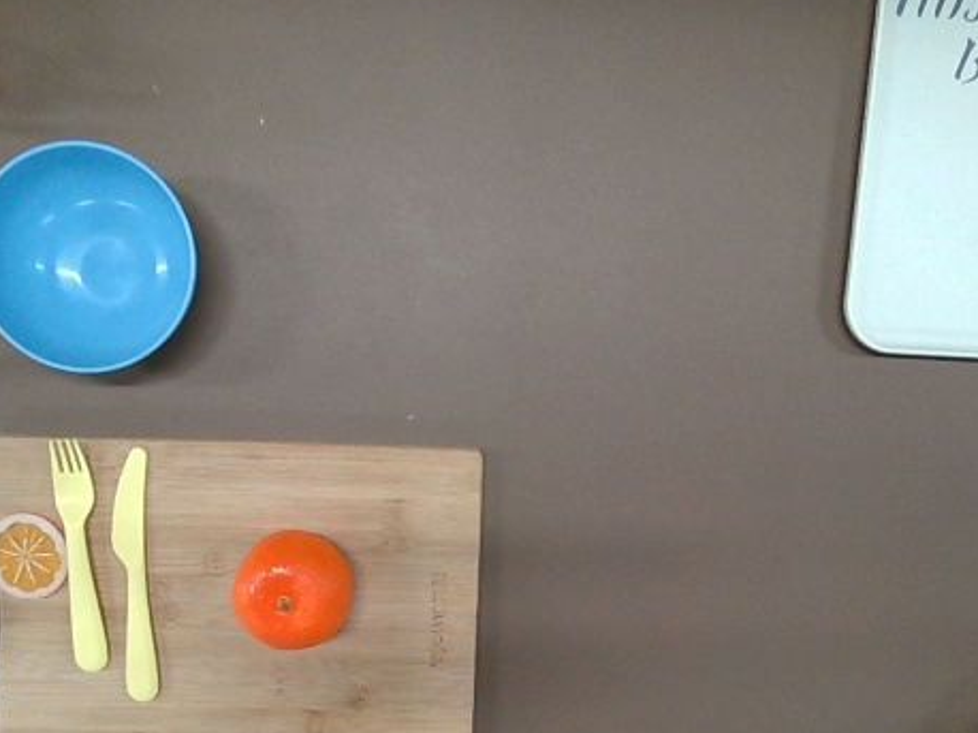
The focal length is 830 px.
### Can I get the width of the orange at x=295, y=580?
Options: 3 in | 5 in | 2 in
3 in

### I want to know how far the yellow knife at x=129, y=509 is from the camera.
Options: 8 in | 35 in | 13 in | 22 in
22 in

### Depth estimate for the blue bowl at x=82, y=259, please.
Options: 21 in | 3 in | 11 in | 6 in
21 in

